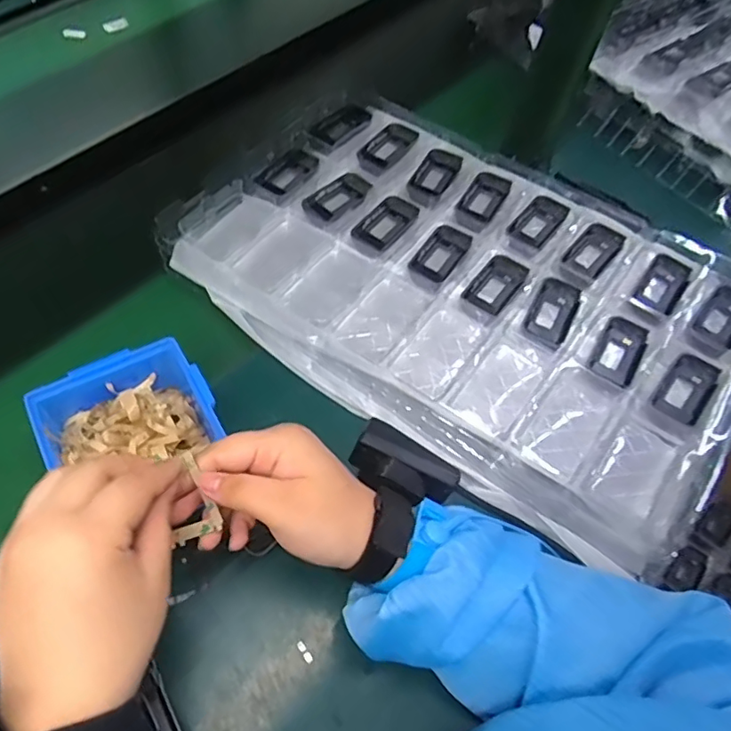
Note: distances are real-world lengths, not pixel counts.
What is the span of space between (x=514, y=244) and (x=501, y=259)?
26mm

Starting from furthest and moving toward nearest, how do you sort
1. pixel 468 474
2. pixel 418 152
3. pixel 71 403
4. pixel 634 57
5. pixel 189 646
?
pixel 634 57
pixel 418 152
pixel 468 474
pixel 71 403
pixel 189 646

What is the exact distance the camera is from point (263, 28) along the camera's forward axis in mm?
1018

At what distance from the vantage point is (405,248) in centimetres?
55.5

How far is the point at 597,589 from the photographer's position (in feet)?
1.19

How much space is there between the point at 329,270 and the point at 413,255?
0.08 metres

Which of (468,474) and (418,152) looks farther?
(418,152)

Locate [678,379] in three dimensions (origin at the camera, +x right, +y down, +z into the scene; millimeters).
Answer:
(258, 14, 501)

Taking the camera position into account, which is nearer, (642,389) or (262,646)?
(262,646)

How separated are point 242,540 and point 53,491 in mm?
126

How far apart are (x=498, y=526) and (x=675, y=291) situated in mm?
319

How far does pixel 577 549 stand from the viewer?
0.42m

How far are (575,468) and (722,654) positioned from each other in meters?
0.16

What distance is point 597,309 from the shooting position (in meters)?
0.52

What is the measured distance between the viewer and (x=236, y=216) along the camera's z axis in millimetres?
547

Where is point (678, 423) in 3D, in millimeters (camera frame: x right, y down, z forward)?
(241, 48, 465)

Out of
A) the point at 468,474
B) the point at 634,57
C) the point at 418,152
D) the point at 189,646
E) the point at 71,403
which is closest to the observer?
the point at 189,646

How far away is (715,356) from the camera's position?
1.676ft

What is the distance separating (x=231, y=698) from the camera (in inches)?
13.96

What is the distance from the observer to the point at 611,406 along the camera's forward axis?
1.583 feet

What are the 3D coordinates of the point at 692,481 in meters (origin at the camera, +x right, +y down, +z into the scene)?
(0.242, 0.089, 0.443)

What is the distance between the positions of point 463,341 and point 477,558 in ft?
0.75
